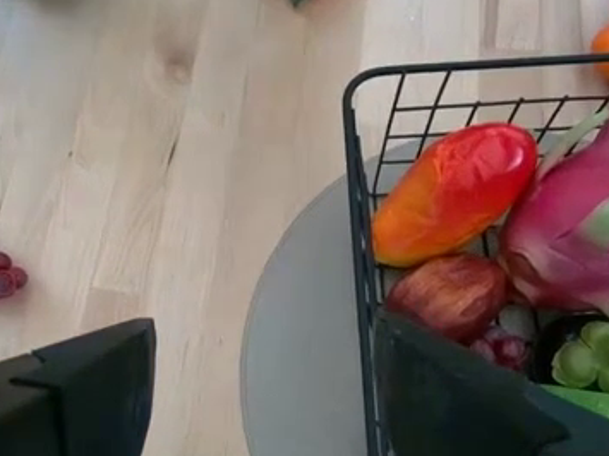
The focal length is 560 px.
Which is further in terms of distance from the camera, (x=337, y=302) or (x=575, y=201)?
(x=337, y=302)

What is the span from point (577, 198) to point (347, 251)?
15.4 cm

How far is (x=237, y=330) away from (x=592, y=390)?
0.714ft

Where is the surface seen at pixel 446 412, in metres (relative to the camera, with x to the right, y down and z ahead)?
(0.020, 0.027, 0.083)

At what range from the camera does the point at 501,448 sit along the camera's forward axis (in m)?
0.070

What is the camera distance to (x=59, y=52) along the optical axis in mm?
498

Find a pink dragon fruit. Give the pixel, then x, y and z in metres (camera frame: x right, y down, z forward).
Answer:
(602, 201), at (0.156, -0.014, 0.328)

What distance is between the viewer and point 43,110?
0.474 meters

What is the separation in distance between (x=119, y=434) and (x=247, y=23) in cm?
48.6

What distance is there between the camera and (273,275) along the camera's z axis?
42.1 cm

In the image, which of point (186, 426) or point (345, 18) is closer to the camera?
point (186, 426)

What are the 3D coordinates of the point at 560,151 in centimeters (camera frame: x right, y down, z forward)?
(14.8, -4.5, 36.2)

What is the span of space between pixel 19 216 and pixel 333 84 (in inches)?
11.38

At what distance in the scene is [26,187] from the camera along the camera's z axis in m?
0.443

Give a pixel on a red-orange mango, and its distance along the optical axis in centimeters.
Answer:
(457, 186), 35.0 centimeters

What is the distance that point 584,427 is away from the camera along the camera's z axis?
0.068 meters

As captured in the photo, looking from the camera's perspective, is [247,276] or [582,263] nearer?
[582,263]

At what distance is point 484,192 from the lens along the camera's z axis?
1.142 feet

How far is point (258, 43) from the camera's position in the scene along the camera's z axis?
1.650 ft
